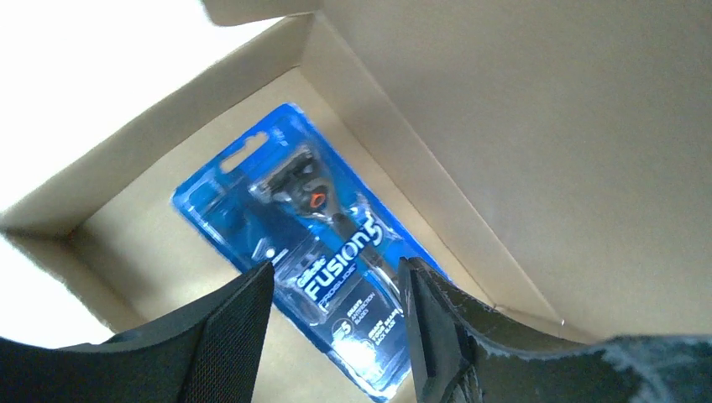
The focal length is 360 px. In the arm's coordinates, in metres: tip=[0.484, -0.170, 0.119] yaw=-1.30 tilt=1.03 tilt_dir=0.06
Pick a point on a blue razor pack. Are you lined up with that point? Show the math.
Blue razor pack: pixel (283, 209)
Where the gripper would land if lowered vertically: (299, 263)
Error right in the image ≈ -0.013 m
Error up in the image ≈ 0.035 m
Image right, in the arm's axes = (cos(yaw), sin(yaw)) = (cos(-1.30), sin(-1.30)) = (0.267, -0.964)
Image up, in the arm's axes = (-sin(yaw), cos(yaw)) = (0.964, 0.267)
Move = error right × image right + error up × image up = -0.013 × (0.267, -0.964) + 0.035 × (0.964, 0.267) = (0.030, 0.022) m
New position = tip + move = (0.484, -0.170) + (0.030, 0.022) = (0.514, -0.148) m
Length of the move = √(0.030² + 0.022²) = 0.037 m
Lined up (within 0.02 m)? 0.037 ≥ 0.02, so no
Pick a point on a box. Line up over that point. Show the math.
Box: pixel (485, 80)
Where the gripper would land if lowered vertically: (299, 263)
Error right in the image ≈ 0.053 m
Error up in the image ≈ 0.077 m
Image right, in the arm's axes = (cos(yaw), sin(yaw)) = (cos(-1.30), sin(-1.30)) = (0.267, -0.964)
Image up, in the arm's axes = (-sin(yaw), cos(yaw)) = (0.964, 0.267)
Move = error right × image right + error up × image up = 0.053 × (0.267, -0.964) + 0.077 × (0.964, 0.267) = (0.088, -0.031) m
New position = tip + move = (0.484, -0.170) + (0.088, -0.031) = (0.572, -0.201) m
Length of the move = √(0.088² + (-0.031)²) = 0.093 m
Already lined up (within 0.02 m)? 0.093 ≥ 0.02, so no
